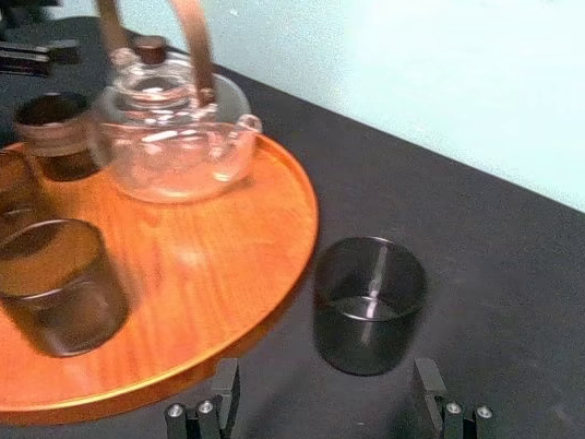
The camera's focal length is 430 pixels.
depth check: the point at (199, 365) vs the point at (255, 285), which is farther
The point at (255, 285).

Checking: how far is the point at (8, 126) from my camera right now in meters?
0.510 m.

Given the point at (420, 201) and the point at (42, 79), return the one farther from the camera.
The point at (42, 79).

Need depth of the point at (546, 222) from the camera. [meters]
0.349 m.

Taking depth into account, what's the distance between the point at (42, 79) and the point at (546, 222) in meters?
0.643 m.

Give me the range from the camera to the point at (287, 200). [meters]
0.383 m.

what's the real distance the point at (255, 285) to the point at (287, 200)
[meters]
0.100 m.

